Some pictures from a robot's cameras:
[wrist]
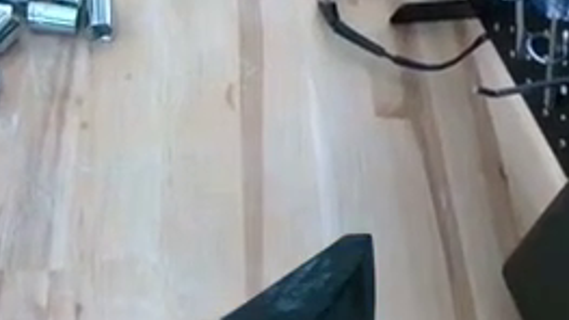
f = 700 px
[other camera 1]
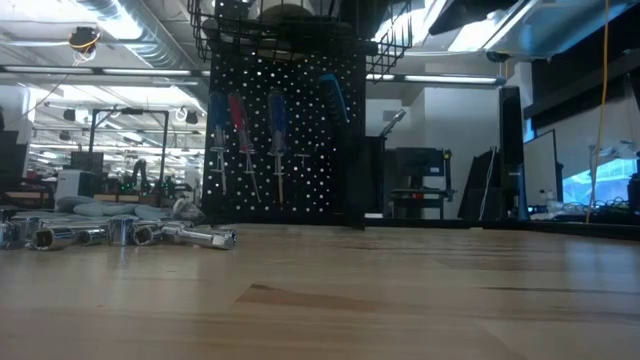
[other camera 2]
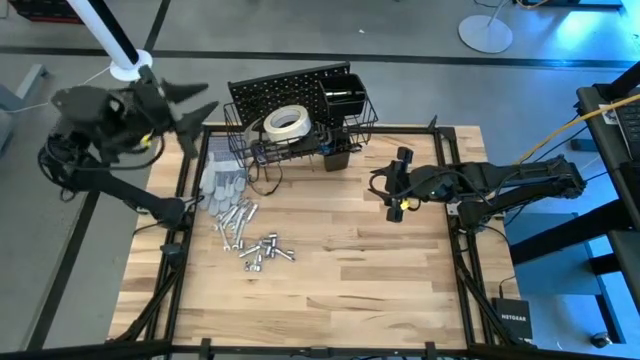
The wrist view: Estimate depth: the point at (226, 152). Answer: 43.0 cm.
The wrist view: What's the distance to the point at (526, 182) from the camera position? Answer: 46.6 cm.
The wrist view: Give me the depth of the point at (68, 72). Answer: 43.8 cm.
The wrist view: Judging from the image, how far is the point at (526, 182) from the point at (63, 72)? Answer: 29.9 cm.
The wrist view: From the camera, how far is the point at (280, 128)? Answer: 44.6 cm.
